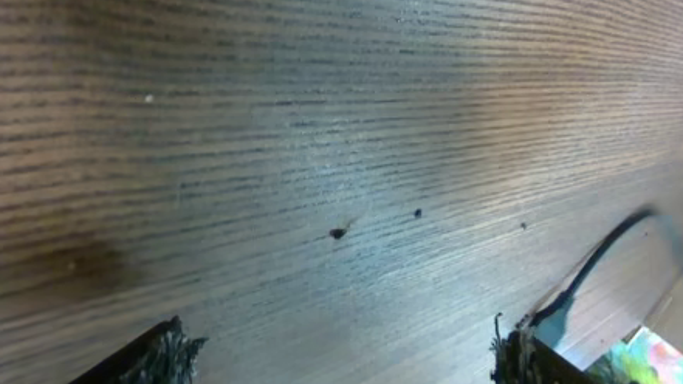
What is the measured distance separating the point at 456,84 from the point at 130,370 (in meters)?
0.095

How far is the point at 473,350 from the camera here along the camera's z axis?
0.278 m

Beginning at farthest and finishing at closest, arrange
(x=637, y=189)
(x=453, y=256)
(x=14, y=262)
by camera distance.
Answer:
(x=637, y=189) > (x=453, y=256) > (x=14, y=262)

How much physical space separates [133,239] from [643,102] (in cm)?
22.0

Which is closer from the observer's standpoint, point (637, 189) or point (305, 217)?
point (305, 217)

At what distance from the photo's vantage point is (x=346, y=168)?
11.8 cm

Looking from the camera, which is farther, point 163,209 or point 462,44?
point 462,44

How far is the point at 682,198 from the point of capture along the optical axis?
41.3cm

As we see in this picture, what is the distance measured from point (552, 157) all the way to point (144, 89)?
158 mm

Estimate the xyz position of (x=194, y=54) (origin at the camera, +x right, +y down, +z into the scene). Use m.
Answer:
(-0.023, -0.022, 0.079)

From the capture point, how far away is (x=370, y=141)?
118mm

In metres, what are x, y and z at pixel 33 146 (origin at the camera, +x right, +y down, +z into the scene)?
(-0.044, -0.007, 0.072)

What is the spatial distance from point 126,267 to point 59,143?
3.0cm

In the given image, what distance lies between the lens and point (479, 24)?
11.7 cm

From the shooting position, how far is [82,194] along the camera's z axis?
0.081m

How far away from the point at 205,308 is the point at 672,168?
327 millimetres

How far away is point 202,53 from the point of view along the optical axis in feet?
0.259

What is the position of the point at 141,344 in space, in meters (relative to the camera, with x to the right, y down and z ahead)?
(-0.032, 0.024, 0.082)

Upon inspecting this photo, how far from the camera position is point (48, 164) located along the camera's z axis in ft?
0.246

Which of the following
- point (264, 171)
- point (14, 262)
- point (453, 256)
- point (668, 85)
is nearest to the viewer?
point (14, 262)

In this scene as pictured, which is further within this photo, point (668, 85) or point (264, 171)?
point (668, 85)

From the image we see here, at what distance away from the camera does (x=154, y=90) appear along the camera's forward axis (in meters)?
0.078
